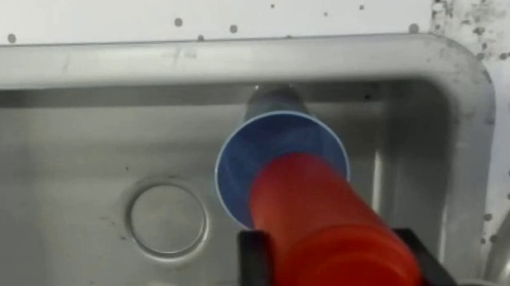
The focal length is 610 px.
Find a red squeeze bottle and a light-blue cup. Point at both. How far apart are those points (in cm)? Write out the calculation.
Red squeeze bottle: pixel (347, 275), depth ≈ 13.3 cm
Light-blue cup: pixel (281, 131), depth ≈ 21.9 cm
Difference in the image plane ≈ 4.3 cm
Depth difference = 21.9 - 13.3 = 8.6 cm
Distance = sqrt(difference in the image plane^2 + depth difference^2) = sqrt(4.3^2 + 8.6^2) = 9.6 cm
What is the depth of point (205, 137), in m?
0.290
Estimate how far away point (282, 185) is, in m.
0.184
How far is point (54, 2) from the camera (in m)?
0.207
